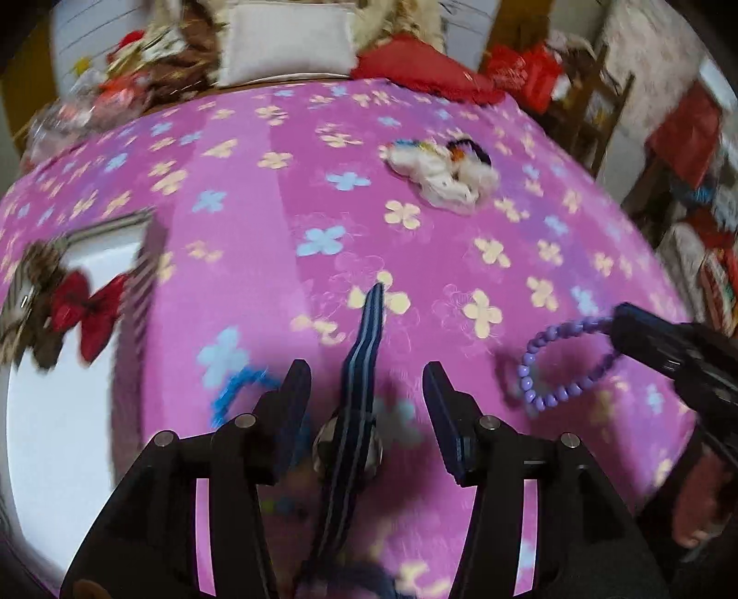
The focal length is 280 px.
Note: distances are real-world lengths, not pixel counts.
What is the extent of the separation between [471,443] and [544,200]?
406 millimetres

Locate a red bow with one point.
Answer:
(88, 314)

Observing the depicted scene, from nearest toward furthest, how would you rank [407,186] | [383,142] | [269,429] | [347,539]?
[269,429], [347,539], [407,186], [383,142]

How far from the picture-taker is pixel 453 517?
13.2cm

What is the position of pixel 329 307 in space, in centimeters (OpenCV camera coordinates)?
(-2.5, 0.5, 19.9)

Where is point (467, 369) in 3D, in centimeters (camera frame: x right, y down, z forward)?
(7.3, 4.9, 18.8)

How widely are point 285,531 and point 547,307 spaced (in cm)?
27.6

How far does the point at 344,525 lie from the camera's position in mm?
119

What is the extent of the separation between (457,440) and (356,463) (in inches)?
3.52

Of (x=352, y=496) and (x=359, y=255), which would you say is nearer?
(x=352, y=496)

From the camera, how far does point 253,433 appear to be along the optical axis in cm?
7.2

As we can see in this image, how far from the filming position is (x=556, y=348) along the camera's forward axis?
0.207 meters

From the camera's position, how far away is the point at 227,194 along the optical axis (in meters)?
0.249

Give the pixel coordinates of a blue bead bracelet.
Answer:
(235, 392)

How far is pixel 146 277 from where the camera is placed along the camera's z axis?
17.0 cm

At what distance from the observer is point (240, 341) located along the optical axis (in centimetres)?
17.5

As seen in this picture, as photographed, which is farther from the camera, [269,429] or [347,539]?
[347,539]

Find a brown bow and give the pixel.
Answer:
(32,277)

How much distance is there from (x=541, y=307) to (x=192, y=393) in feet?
0.956

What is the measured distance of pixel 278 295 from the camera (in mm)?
198

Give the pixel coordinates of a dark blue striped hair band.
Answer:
(365,369)
